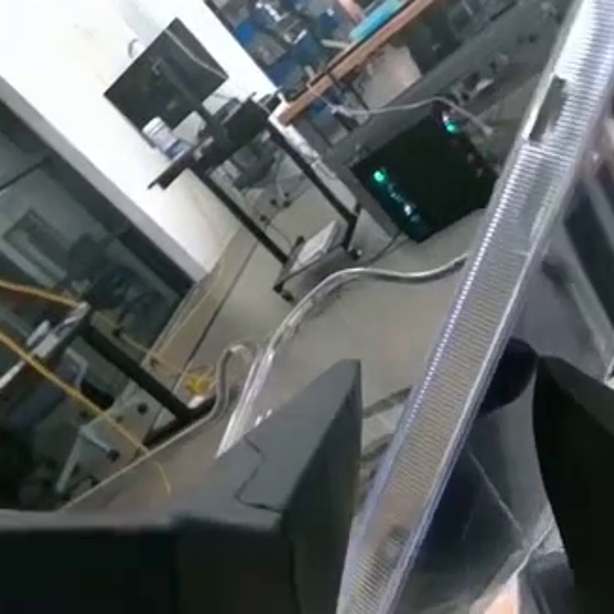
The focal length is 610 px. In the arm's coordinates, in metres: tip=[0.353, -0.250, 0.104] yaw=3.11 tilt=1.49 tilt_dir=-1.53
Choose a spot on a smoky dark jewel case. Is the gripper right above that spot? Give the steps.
Smoky dark jewel case: at (502, 295)
Where the gripper would land: (503, 435)
Gap right in the picture ≈ 0.019 m
Gap up in the picture ≈ -0.006 m (measured parallel to the ground, though from here the point appears above the landing spot)
Picture right, in the arm's axes = (cos(yaw), sin(yaw)) = (cos(3.11), sin(3.11)) = (-1.000, 0.032)
Picture up, in the arm's axes = (-sin(yaw), cos(yaw)) = (-0.032, -1.000)
Move = gap right × picture right + gap up × picture up = 0.019 × (-1.000, 0.032) + (-0.006) × (-0.032, -1.000) = (-0.019, 0.007) m
Goal = tip + move = (0.353, -0.250) + (-0.019, 0.007) = (0.334, -0.243) m
Length of the move = √((-0.019)² + 0.007²) = 0.02025 m
Lined up (within 0.02 m)? 0.02025 ≥ 0.02, so no
